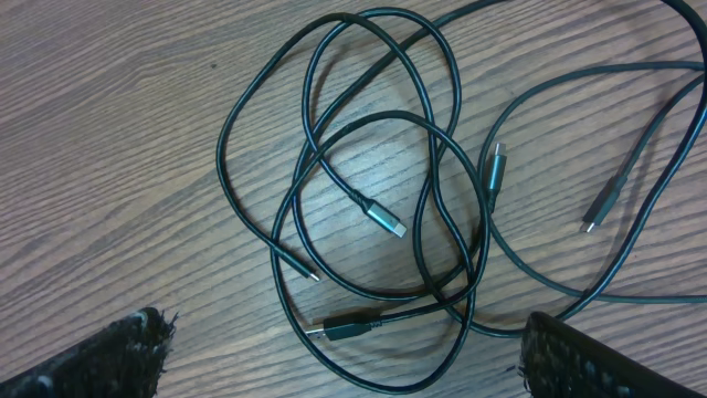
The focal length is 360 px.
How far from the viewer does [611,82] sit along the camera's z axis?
225mm

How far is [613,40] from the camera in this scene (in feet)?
0.74

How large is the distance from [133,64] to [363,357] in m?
0.27

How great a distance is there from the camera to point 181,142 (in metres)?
0.26

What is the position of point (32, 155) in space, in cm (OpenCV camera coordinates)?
(-24.2, -3.2, 27.0)

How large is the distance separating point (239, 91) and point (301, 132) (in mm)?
55

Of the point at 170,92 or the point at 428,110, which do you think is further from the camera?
the point at 170,92

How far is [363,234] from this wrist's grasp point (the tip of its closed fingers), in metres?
0.14

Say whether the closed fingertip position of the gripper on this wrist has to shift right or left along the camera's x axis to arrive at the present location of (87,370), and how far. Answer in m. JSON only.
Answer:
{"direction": "left", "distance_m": 0.048}

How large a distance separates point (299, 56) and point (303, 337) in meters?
0.19

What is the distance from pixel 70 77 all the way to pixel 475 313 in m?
0.34

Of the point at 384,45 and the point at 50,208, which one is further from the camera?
the point at 50,208

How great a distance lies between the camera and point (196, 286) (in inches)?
9.84

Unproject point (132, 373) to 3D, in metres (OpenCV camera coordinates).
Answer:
(-0.049, 0.039, 0.080)

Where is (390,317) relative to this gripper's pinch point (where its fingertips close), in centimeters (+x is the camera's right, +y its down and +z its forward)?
(2.6, 4.3, 13.5)

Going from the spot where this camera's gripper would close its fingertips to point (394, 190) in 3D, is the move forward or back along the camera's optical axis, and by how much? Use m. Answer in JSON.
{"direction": "forward", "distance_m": 0.143}

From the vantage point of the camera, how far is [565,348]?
0.08 m

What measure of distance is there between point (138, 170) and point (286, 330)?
0.514 ft

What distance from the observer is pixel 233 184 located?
25.1 cm

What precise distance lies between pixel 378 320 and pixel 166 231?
0.16m

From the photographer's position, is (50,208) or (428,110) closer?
(428,110)

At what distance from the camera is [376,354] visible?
234 millimetres

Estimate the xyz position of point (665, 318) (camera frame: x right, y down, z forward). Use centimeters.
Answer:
(19.1, 7.4, 21.5)

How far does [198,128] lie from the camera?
256mm

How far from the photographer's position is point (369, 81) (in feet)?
0.80
